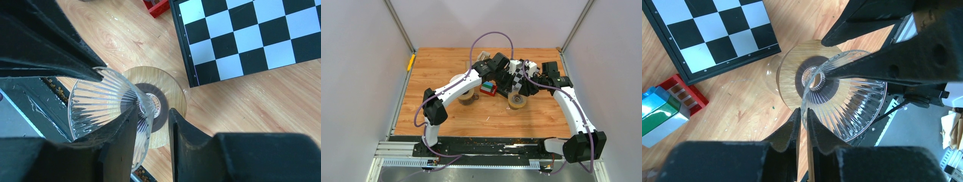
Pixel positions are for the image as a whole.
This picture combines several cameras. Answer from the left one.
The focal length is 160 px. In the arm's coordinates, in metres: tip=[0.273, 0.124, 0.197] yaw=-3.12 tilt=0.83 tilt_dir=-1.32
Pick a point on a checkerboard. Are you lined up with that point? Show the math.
Checkerboard: at (246, 38)
Going straight down, the gripper lands at: (162, 102)
Offset right in the image: about 0.111 m
Offset up in the image: about 0.089 m
Image right, in the arm's axes = (cos(yaw), sin(yaw)) = (cos(-3.12), sin(-3.12)) = (-1.000, -0.022)
Image up, in the arm's axes = (-sin(yaw), cos(yaw)) = (0.022, -1.000)
Move = offset right * image right + offset up * image up = 0.111 * (-1.000, -0.022) + 0.089 * (0.022, -1.000) = (-0.109, -0.091) m
Target = tip + move = (0.273, 0.124) + (-0.109, -0.091) = (0.164, 0.033) m
Distance to move = sqrt((-0.109)^2 + (-0.091)^2) = 0.142 m
Lined up (within 0.02 m)? 0.142 >= 0.02, so no
